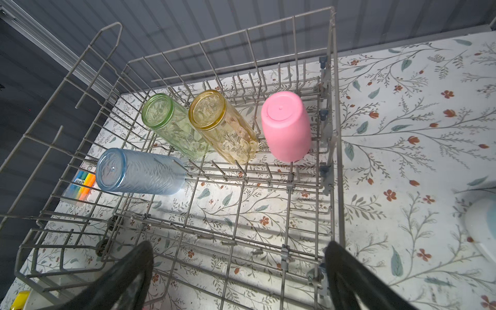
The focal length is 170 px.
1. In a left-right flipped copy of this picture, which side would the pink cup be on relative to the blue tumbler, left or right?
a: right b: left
b
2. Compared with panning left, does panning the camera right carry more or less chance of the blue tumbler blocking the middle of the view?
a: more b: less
b
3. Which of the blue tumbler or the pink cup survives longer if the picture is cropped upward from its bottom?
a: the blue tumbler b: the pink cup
b
